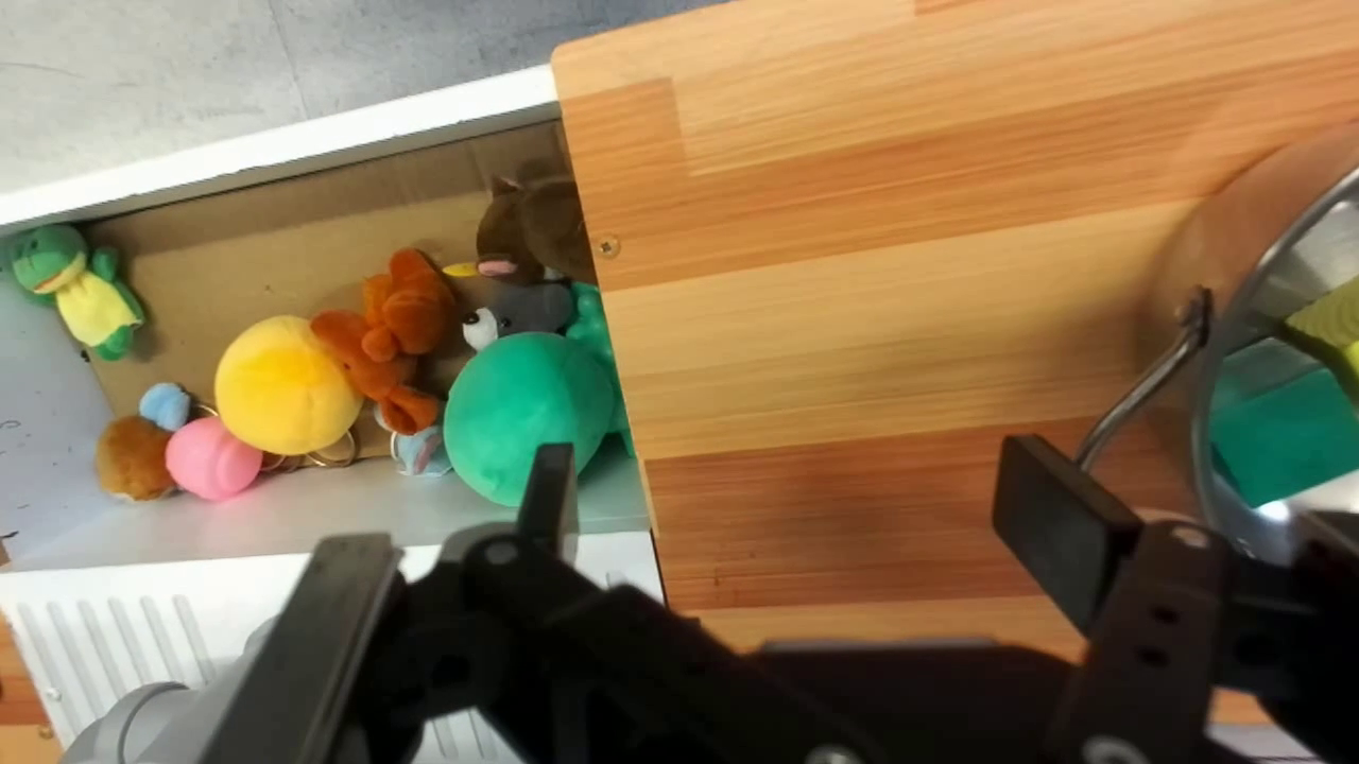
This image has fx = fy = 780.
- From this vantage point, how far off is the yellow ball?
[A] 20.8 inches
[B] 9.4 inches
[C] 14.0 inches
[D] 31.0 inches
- [C]
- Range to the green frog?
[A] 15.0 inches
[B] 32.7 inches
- [A]
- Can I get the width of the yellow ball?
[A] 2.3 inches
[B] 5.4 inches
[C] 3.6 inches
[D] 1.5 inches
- [A]
